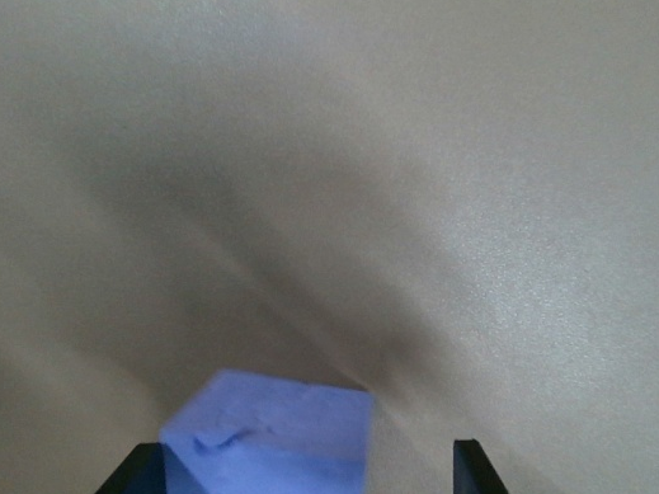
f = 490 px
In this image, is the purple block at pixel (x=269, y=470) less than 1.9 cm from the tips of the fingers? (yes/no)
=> no
